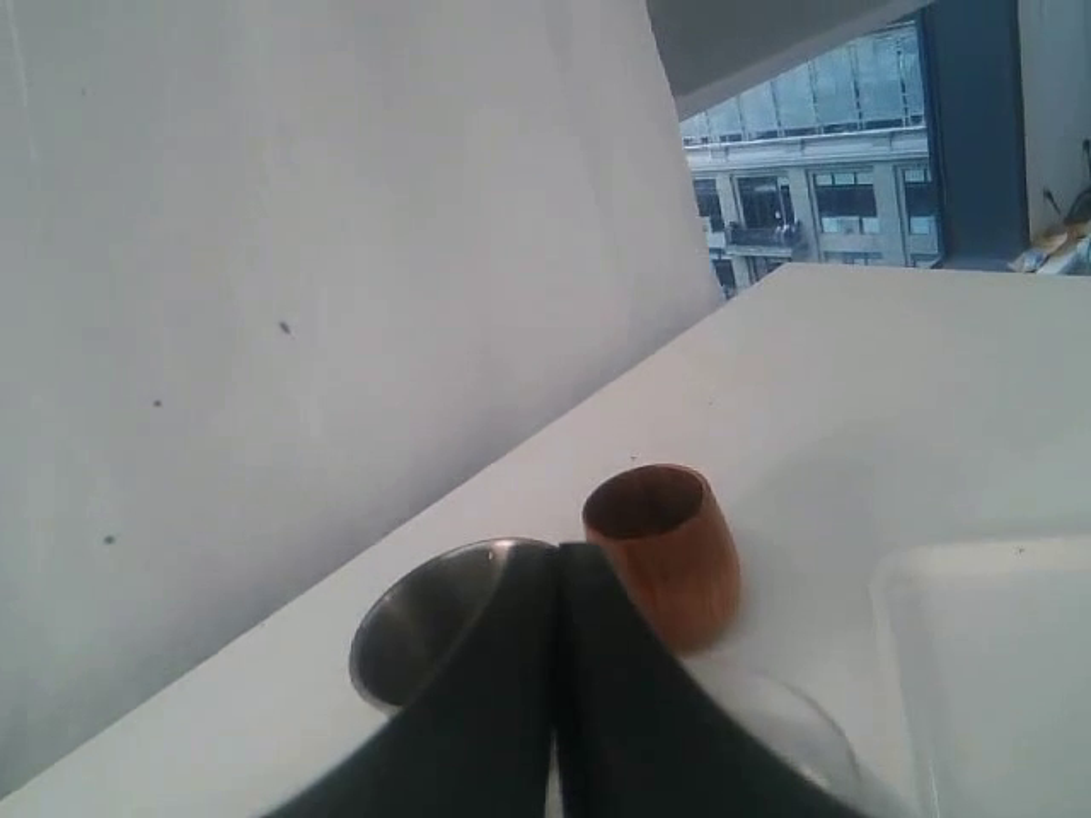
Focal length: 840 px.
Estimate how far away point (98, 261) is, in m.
0.52
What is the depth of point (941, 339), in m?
0.57
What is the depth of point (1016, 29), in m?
1.81
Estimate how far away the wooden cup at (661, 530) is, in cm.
40.6
